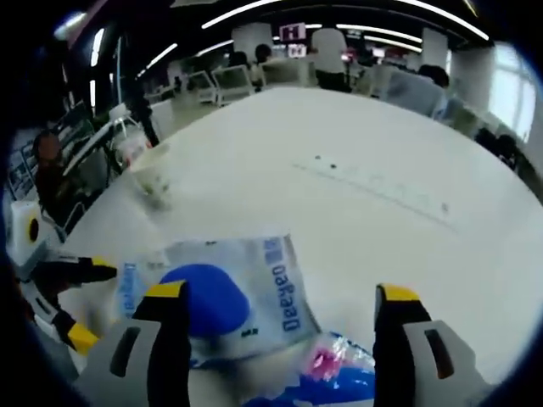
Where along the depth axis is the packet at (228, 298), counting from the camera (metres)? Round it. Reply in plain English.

From the viewpoint of this photo, the packet at (228, 298) is 0.14m away.

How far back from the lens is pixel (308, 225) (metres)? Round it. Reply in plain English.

From the lens, pixel (308, 225) is about 0.20m away.

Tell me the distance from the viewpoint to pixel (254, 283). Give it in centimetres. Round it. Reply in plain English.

In this image, the depth of pixel (254, 283) is roughly 15cm.

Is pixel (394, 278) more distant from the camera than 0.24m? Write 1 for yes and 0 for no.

0

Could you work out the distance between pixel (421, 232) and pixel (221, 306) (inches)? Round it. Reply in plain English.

Measured point to point, pixel (421, 232) and pixel (221, 306) are 9in apart.

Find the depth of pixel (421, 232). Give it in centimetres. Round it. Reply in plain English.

The distance from the camera to pixel (421, 232) is 17cm.

